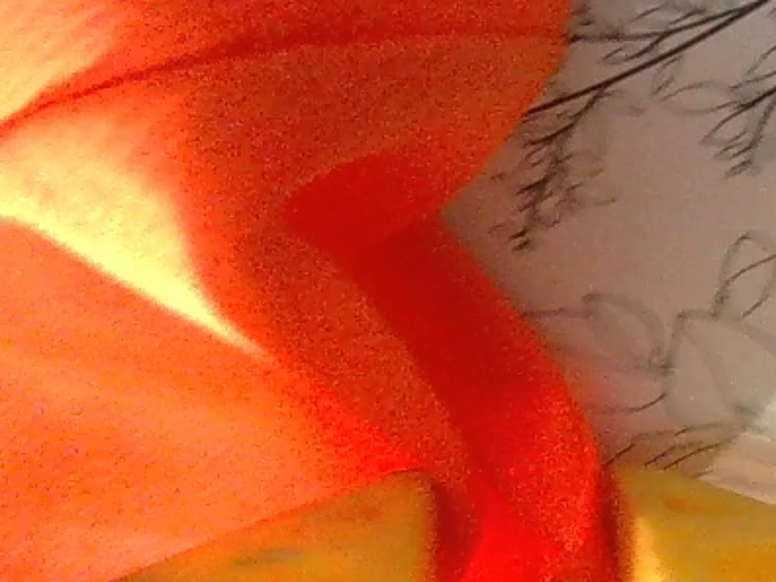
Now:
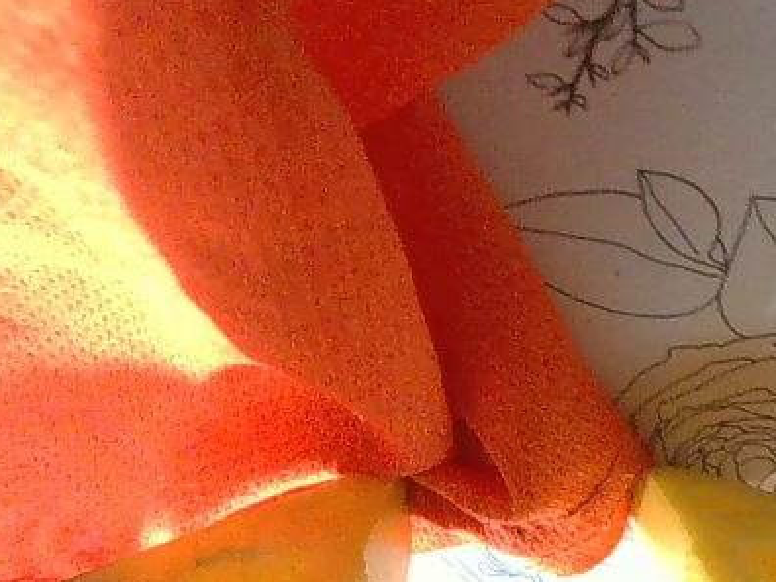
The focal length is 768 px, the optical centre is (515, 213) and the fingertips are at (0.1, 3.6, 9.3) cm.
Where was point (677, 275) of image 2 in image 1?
[629, 376]
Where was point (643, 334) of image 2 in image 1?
[610, 424]
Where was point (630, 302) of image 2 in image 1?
[594, 399]
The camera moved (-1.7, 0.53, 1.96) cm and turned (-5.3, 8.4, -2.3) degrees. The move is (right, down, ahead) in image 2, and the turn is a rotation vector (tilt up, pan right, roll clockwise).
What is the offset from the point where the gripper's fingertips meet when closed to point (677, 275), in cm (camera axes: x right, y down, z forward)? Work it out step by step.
Match in image 1: (629, 376)
Lens distortion: small
With the camera's turn undone = (629, 376) rotated by (5.3, -8.4, 2.3) degrees = (510, 304)
Parallax in x = 510 - 677 = -167 px
Pixels from centre = 510 - 515 = -5 px
Depth = (focal length · move right - pixels from centre · move ahead) / parallax = (768 · (-1.7) - (-5) · 1.96) / (-167) = (-1305.6 - (-9.8)) / (-167) = -1295.8 / (-167) = 7.8 cm
Right of the camera = (x - centre x) · depth / focal length = (677 - 515) · 7.8 / 768 = 1.6 cm
Down from the camera = (y - centre y) · depth / focal length = (275 - 213) · 7.8 / 768 = 0.6 cm
From the fingertips = (right, down, depth) - fingertips = (1.6, 0.6, 7.8) - (0.1, 3.6, 9.3) = (1.5, -3.0, -1.5) cm
Between the fingers? no
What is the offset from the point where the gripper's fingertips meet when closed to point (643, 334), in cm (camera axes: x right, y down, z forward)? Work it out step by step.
Match in image 1: (610, 424)
Lens distortion: small
With the camera's turn undone = (610, 424) rotated by (5.3, -8.4, 2.3) degrees = (489, 349)
Parallax in x = 489 - 643 = -154 px
Pixels from centre = 489 - 515 = -26 px
Depth = (focal length · move right - pixels from centre · move ahead) / parallax = (768 · (-1.7) - (-26) · 1.96) / (-154) = (-1305.6 - (-50.96)) / (-154) = -1254.64 / (-154) = 8.1 cm
Right of the camera = (x - centre x) · depth / focal length = (643 - 515) · 8.1 / 768 = 1.3 cm
Down from the camera = (y - centre y) · depth / focal length = (334 - 213) · 8.1 / 768 = 1.3 cm
From the fingertips = (right, down, depth) - fingertips = (1.3, 1.3, 8.1) - (0.1, 3.6, 9.3) = (1.2, -2.3, -1.2) cm
Between the fingers? no
